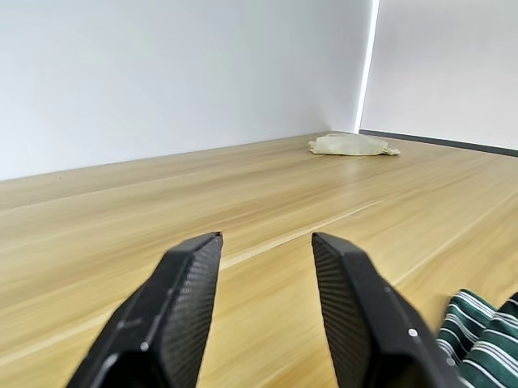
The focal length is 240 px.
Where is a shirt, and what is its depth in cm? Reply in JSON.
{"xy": [486, 331], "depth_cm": 17.3}
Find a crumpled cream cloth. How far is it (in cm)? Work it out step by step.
Position in the image: (352, 145)
Endpoints: (308, 143), (388, 143)
Span in the image = 388 − 308 = 80 px
Actual span ≈ 20.2 cm
Distance = focal length × actual span ÷ span in the image = 240 × 20.2 ÷ 80 = 60.6 cm
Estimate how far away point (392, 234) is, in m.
0.311
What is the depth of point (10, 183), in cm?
47.6
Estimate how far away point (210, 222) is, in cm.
34.6
